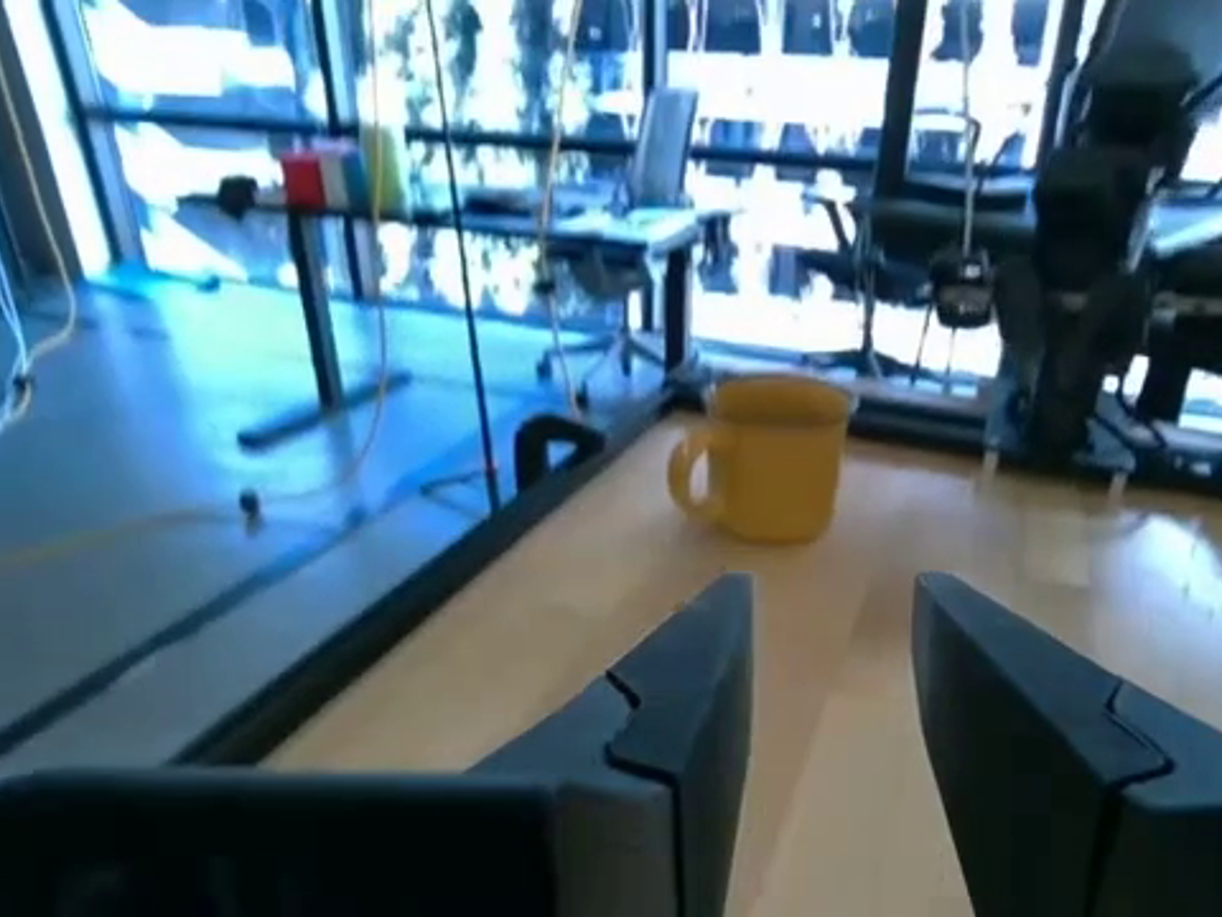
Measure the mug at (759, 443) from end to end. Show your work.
Real size: about 12.6 cm
Opposite edges: (742, 536), (772, 376)
Size in the image = sqrt((772 - 742)^2 + (536 - 376)^2) = 163 px
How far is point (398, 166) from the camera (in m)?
2.348
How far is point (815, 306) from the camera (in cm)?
340.5
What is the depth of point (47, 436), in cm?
263.6
